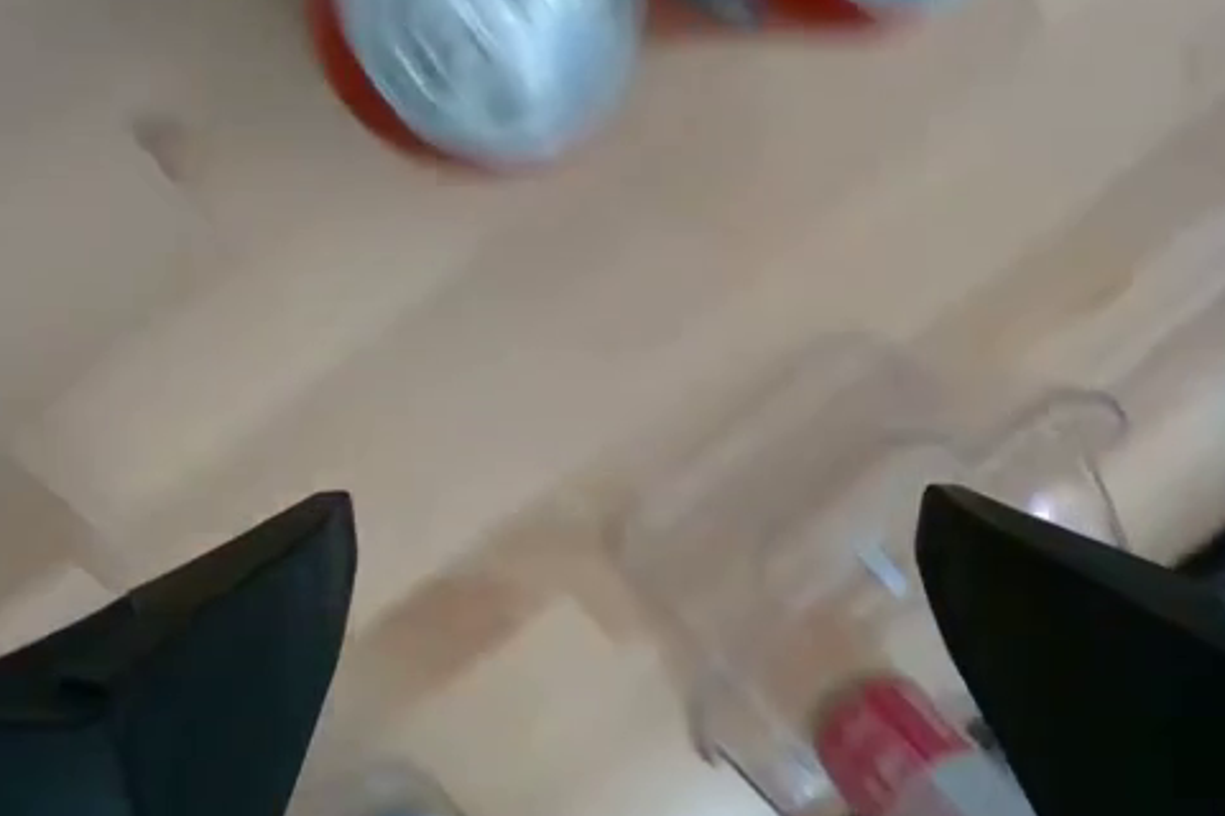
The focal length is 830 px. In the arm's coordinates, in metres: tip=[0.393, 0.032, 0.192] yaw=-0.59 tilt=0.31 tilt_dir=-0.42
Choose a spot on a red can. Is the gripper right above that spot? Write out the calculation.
Red can: pixel (894, 738)
Spot straight below the gripper: (418, 292)
Gap right in the picture ≈ 0.207 m
Gap up in the picture ≈ -0.212 m
Picture right, in the arm's axes = (cos(yaw), sin(yaw)) = (cos(-0.59), sin(-0.59)) = (0.831, -0.556)
Picture up, in the arm's axes = (-sin(yaw), cos(yaw)) = (0.556, 0.831)
Move = gap right * picture right + gap up * picture up = 0.207 * (0.831, -0.556) + (-0.212) * (0.556, 0.831) = (0.054, -0.291) m
New position = tip + move = (0.393, 0.032) + (0.054, -0.291) = (0.447, -0.259) m
Length of the move = sqrt(0.054^2 + (-0.291)^2) = 0.296 m
Lined up (within 0.02 m)? 0.296 >= 0.02, so no
